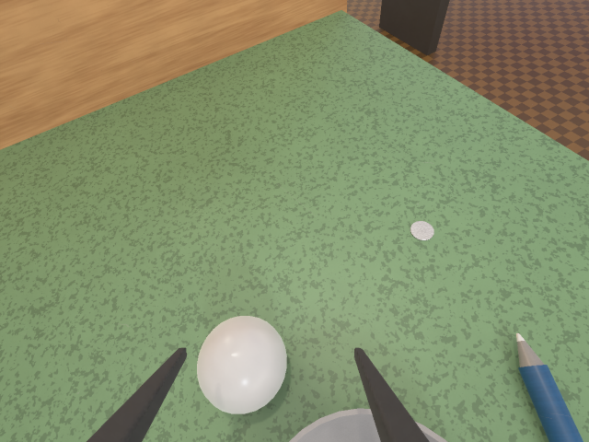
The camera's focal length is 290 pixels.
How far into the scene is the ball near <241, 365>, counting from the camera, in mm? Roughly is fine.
192
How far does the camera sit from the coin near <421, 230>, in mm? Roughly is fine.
295
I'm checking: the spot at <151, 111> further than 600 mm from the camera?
nope
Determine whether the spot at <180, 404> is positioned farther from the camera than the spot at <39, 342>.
nope
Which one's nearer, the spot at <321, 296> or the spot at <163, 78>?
spot at <321, 296>
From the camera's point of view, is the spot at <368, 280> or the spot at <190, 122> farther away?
spot at <190, 122>
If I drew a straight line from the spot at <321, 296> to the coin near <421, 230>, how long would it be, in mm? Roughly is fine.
122
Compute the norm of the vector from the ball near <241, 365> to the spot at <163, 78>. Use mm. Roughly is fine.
503
